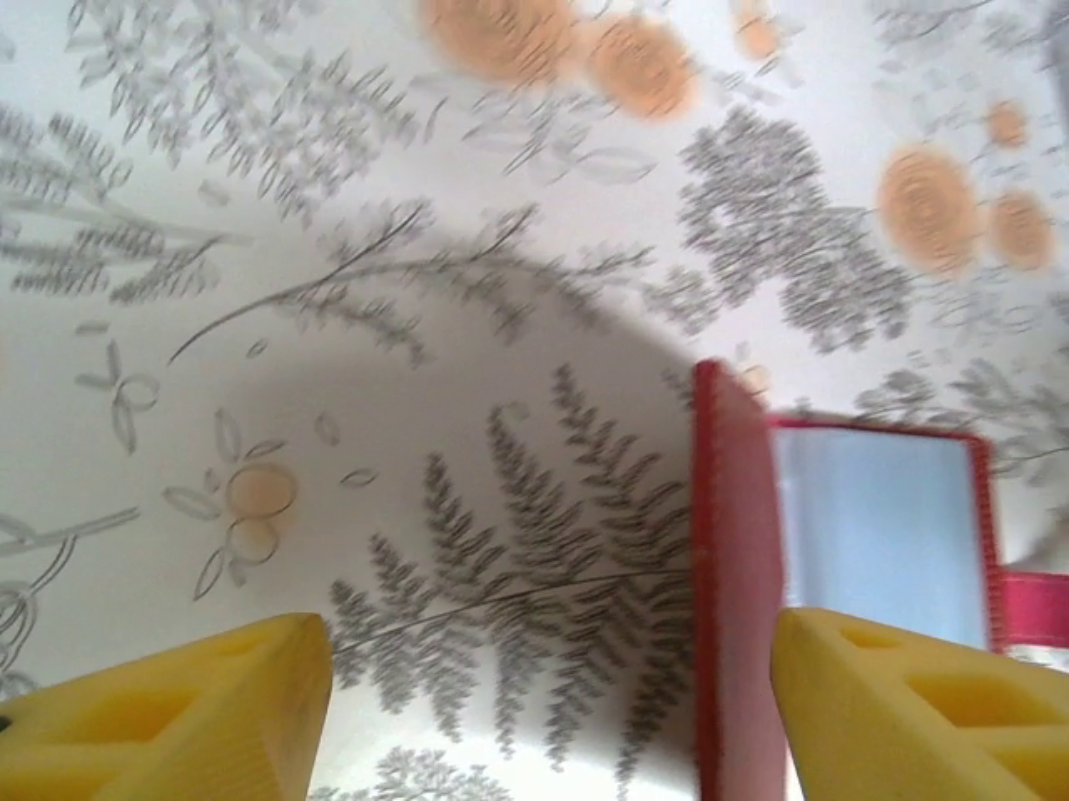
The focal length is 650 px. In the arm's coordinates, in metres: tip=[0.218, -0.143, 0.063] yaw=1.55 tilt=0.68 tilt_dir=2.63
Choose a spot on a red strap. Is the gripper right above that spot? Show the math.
Red strap: at (1038, 596)
Where the gripper would land: (462, 589)
Error right in the image ≈ 0.174 m
Error up in the image ≈ -0.012 m
Image right, in the arm's axes = (cos(yaw), sin(yaw)) = (cos(1.55), sin(1.55)) = (0.021, 1.000)
Image up, in the arm's axes = (-sin(yaw), cos(yaw)) = (-1.000, 0.021)
Move = error right × image right + error up × image up = 0.174 × (0.021, 1.000) + (-0.012) × (-1.000, 0.021) = (0.016, 0.174) m
New position = tip + move = (0.218, -0.143) + (0.016, 0.174) = (0.234, 0.031) m
Length of the move = √(0.016² + 0.174²) = 0.175 m
Lined up (within 0.02 m)? 0.175 ≥ 0.02, so no
